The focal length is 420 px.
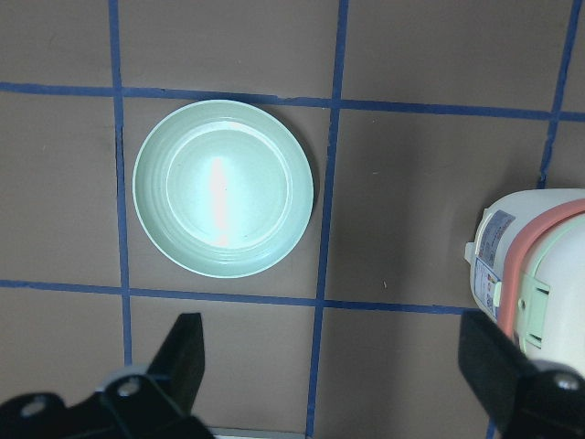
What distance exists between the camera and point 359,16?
45.4 centimetres

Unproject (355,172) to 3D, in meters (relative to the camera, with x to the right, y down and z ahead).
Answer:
(0.067, -0.053, 0.484)

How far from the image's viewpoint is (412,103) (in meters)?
0.47

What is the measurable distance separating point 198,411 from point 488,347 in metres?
0.50

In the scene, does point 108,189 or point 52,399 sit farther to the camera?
point 108,189

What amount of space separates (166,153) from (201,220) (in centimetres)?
8.6

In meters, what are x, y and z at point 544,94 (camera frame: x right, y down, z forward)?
(0.273, -0.137, 0.465)

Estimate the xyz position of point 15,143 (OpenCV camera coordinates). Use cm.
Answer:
(-32.5, -8.7, 48.6)

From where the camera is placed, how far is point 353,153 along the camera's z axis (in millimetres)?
480

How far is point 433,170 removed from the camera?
481mm

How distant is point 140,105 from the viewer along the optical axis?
0.48 meters

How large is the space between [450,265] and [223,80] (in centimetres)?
33.7

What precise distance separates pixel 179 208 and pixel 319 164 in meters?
0.17

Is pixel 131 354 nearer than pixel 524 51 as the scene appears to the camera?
No

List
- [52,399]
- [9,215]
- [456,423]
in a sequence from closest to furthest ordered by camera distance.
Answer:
[52,399], [9,215], [456,423]

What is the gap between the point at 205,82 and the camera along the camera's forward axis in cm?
46.9

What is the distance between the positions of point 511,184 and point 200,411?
0.47 meters

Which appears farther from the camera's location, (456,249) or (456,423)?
(456,423)

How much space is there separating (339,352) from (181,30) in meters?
0.42

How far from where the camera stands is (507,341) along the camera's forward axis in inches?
4.84

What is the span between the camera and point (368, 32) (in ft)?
1.50

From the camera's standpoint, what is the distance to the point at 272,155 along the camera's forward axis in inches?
18.87

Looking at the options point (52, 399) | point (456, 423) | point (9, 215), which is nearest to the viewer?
point (52, 399)
